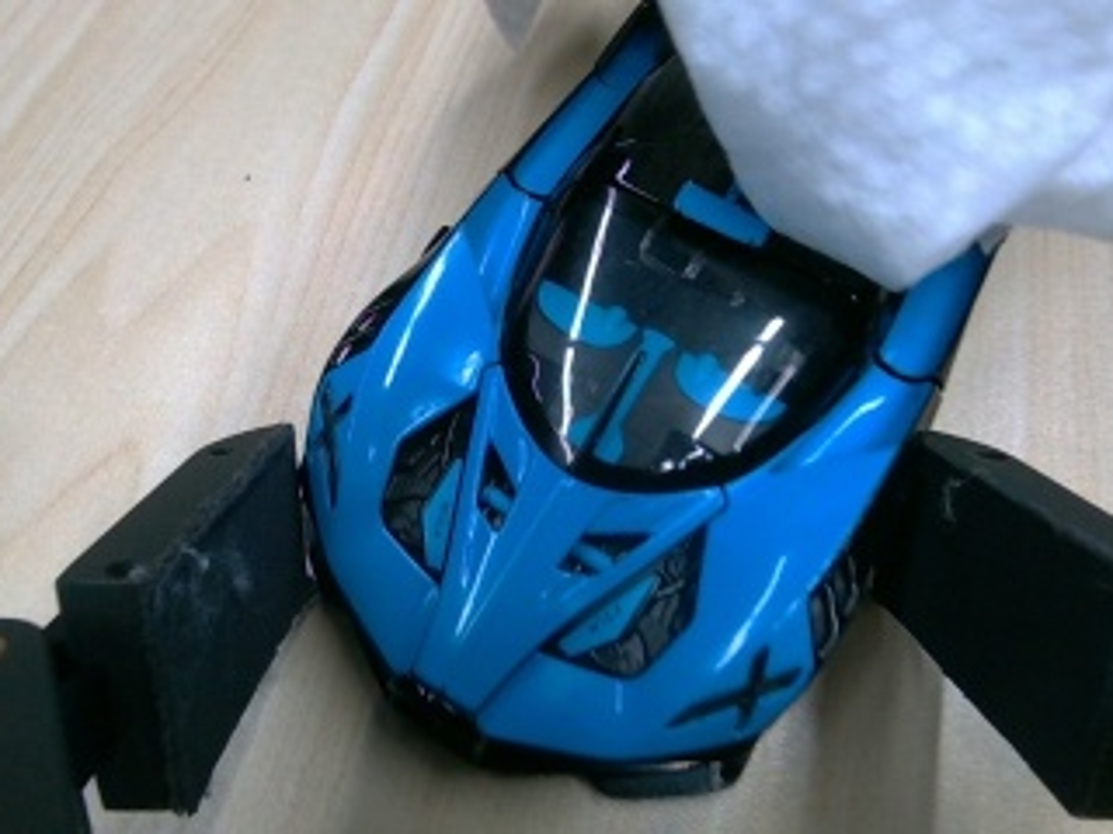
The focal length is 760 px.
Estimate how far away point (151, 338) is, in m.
0.123
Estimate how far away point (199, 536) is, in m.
0.068
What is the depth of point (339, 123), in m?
0.141
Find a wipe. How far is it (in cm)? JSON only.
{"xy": [926, 123], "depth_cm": 7.0}
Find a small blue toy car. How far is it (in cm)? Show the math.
Pixel: (631, 390)
Edge pixels: (408, 271), (857, 599)
Apparent size = √((857 − 408)² + (599 − 271)²) = 556 px
True size ≈ 5.8 cm
Distance from the camera = focal length × true size ÷ apparent size = 760 × 5.8 ÷ 556 = 7.9 cm
